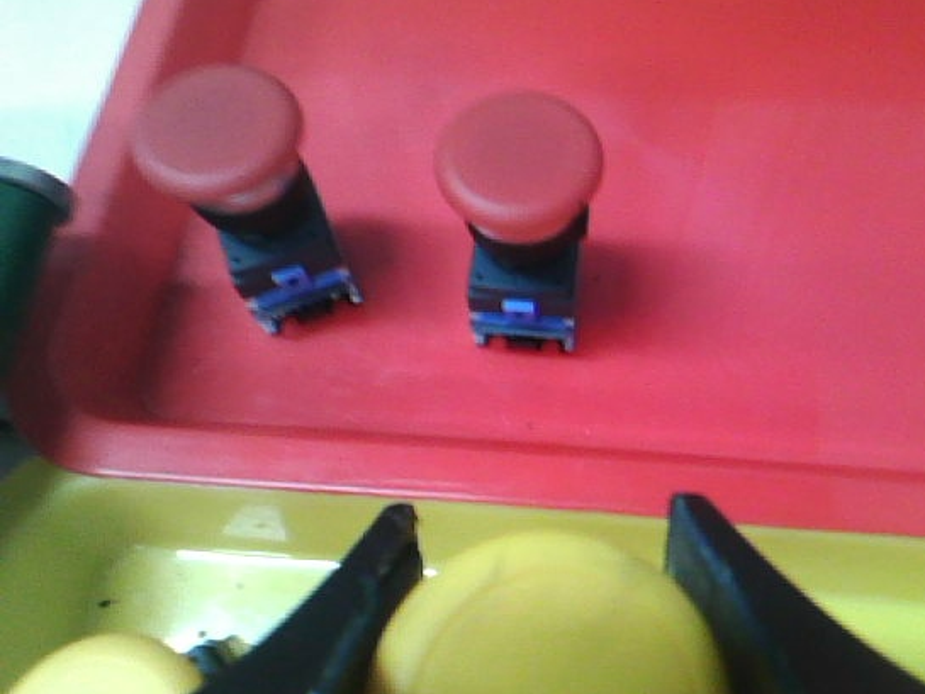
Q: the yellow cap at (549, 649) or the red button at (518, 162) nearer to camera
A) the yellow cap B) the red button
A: A) the yellow cap
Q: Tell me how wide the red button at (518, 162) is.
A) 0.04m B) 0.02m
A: A) 0.04m
